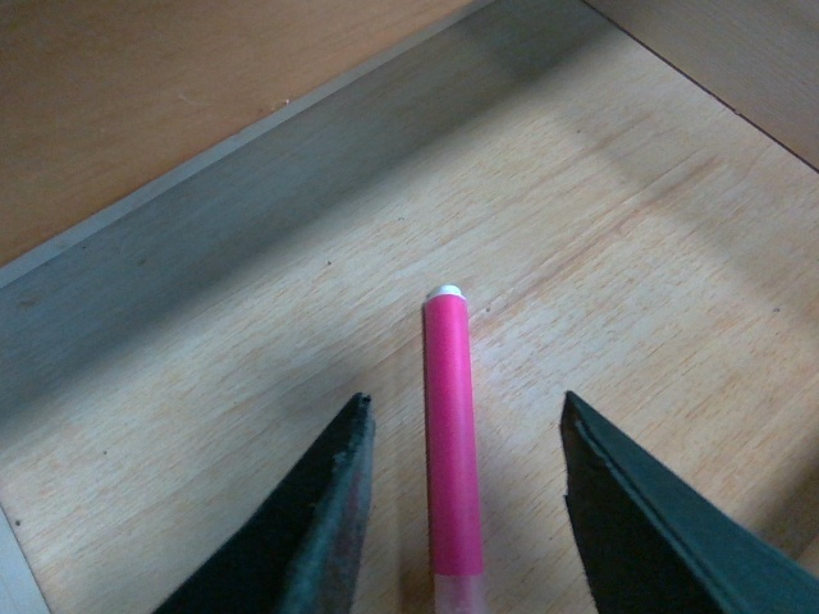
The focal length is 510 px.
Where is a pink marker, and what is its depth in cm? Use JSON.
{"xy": [451, 416], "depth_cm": 17.7}
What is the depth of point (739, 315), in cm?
19.9
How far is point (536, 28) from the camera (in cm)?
26.3
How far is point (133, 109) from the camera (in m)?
0.08
